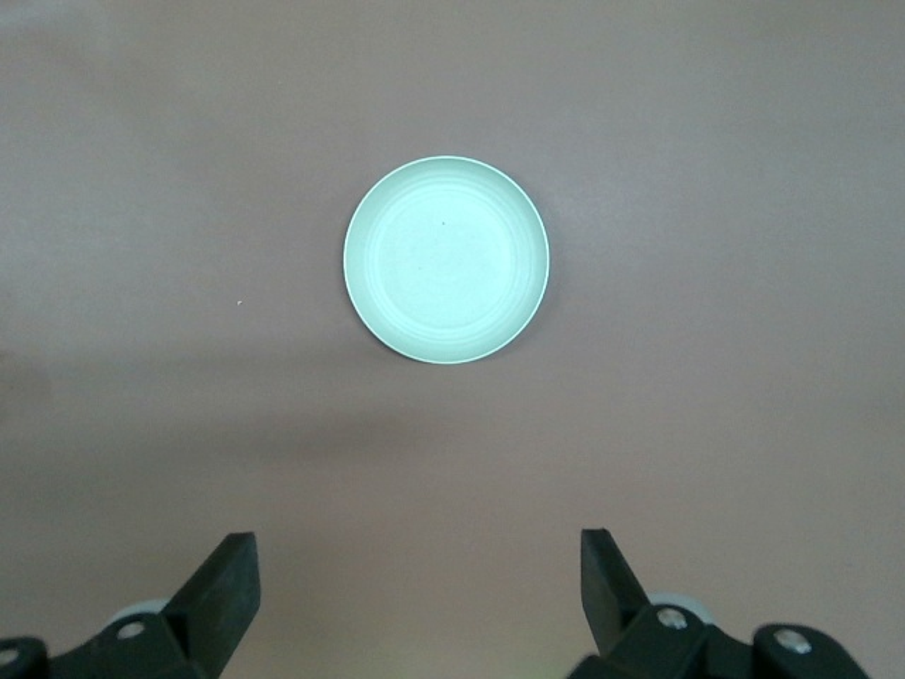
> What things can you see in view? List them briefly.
A mint green round plate and two black gripper fingers
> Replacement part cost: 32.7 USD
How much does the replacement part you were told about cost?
32.7 USD
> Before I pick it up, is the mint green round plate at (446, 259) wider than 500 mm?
No.
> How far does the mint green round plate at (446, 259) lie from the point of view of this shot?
Around 618 mm.
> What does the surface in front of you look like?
A plain, smooth greyish-brown surface
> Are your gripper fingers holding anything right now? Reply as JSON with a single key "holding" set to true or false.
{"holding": false}
